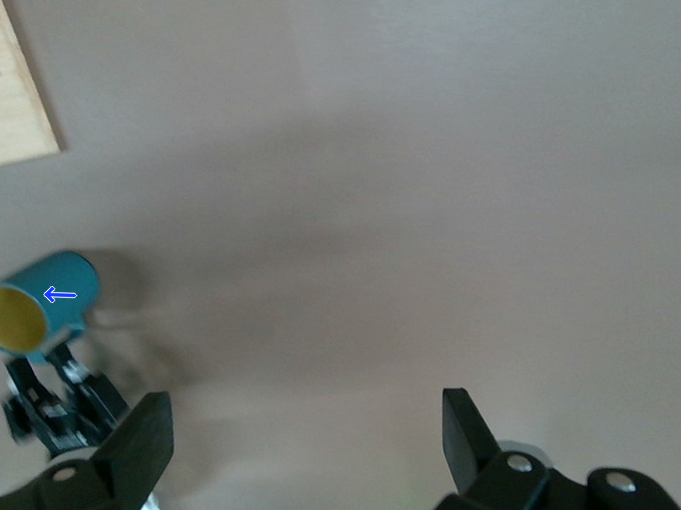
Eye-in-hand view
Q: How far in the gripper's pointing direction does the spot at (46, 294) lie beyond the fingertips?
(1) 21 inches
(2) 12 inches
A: (2) 12 inches
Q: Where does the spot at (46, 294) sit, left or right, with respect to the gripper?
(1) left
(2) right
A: (1) left
